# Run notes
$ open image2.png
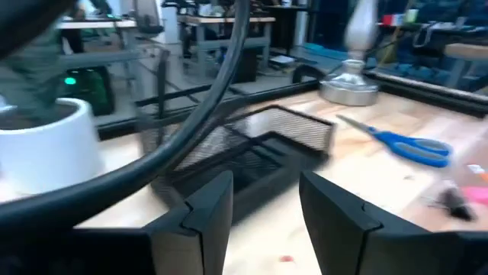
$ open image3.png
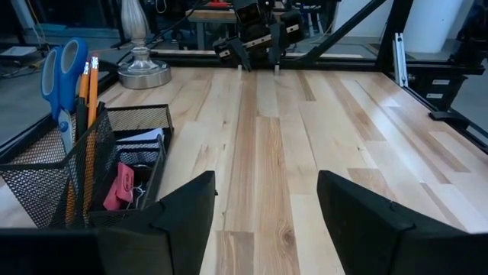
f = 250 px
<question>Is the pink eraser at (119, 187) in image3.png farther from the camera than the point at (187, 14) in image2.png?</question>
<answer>No.</answer>
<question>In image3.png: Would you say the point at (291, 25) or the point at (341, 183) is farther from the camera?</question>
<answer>point at (291, 25)</answer>
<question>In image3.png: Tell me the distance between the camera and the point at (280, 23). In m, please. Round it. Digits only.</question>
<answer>0.48</answer>
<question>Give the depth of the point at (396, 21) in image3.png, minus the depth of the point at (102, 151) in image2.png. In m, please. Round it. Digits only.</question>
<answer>0.32</answer>
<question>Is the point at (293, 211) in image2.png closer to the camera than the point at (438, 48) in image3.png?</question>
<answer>Yes.</answer>
